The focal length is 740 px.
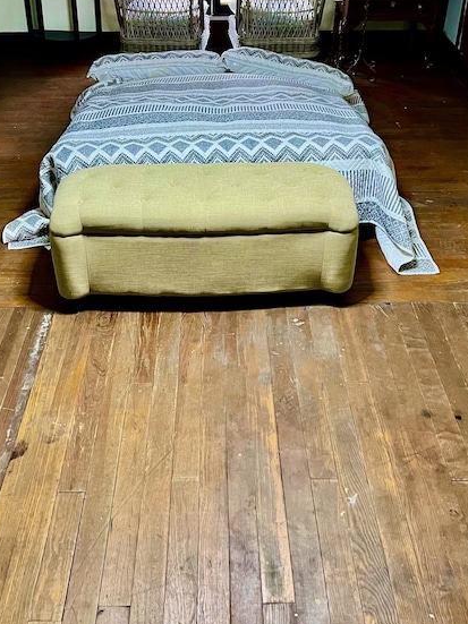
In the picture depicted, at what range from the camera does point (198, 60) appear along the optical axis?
12.4ft

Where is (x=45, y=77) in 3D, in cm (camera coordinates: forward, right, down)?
(503, -131, -163)

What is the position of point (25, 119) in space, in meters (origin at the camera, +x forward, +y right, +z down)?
(4.42, -1.27, -1.18)

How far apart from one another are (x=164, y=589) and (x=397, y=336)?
4.26 ft

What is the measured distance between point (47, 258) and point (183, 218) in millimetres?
816

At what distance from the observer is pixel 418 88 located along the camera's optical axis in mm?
4882

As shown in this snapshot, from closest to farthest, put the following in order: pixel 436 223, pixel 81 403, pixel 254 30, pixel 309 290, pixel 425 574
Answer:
1. pixel 425 574
2. pixel 81 403
3. pixel 309 290
4. pixel 436 223
5. pixel 254 30

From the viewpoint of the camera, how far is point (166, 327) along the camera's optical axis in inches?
109

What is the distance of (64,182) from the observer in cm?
275

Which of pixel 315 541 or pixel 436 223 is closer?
pixel 315 541

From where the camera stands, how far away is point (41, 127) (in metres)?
4.31

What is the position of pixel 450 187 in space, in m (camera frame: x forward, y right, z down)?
(3.71, 1.08, -0.63)

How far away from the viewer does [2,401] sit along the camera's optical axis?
241cm

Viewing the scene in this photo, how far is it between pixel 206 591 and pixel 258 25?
3.63m

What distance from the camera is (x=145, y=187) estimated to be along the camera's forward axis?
270 cm

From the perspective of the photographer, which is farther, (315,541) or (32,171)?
(32,171)

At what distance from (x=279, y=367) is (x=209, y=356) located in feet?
0.84

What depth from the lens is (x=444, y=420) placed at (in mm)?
2387

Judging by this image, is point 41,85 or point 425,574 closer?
point 425,574

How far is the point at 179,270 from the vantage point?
2.72 meters

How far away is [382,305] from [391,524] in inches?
41.1

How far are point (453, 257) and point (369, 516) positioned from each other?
1.47m

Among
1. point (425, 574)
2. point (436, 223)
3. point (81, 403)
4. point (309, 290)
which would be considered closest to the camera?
point (425, 574)
